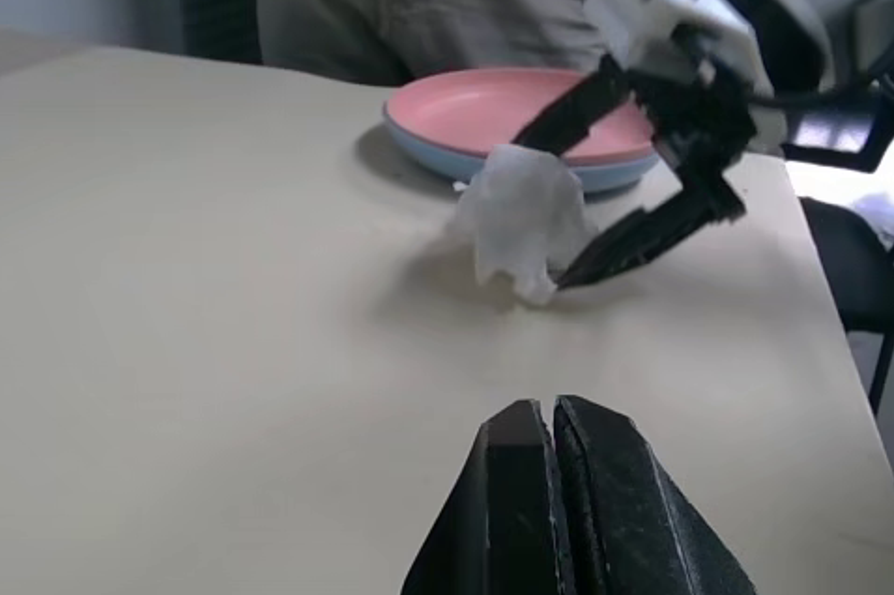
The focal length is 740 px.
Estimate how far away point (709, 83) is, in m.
0.279
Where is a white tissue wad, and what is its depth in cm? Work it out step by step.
Location: (522, 214)
Edges: (480, 284), (563, 164)
Apparent size = √((563 − 480)² + (284 − 164)²) = 146 px
Real size ≈ 6.6 cm
Distance = focal length × real size / apparent size = 740 × 6.6 / 146 = 33.5 cm
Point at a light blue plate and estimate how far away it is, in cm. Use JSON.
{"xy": [451, 165], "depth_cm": 42.7}
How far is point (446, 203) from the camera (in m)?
0.424
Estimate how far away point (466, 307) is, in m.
0.332
